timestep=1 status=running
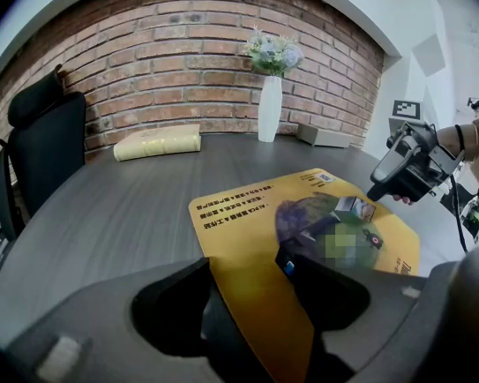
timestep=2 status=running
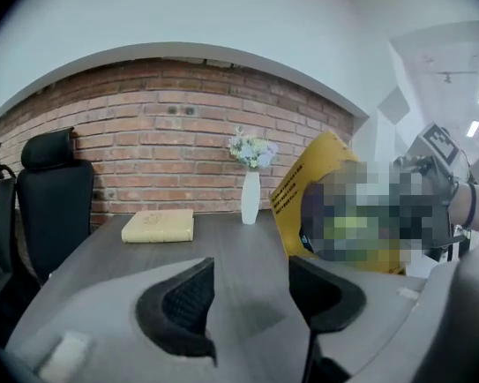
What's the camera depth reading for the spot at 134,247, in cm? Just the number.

33.1

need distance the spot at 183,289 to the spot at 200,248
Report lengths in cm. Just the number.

35.1

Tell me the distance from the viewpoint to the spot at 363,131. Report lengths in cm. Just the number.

66.2

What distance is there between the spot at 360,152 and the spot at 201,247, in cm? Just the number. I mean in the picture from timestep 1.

78.2

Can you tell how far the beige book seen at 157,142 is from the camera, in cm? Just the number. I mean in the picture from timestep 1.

29.2

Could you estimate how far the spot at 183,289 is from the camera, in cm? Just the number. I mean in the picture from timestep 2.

5.6

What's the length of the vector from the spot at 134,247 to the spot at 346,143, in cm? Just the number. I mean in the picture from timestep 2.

126.3

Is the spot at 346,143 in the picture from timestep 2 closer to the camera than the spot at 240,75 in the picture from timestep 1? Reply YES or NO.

NO

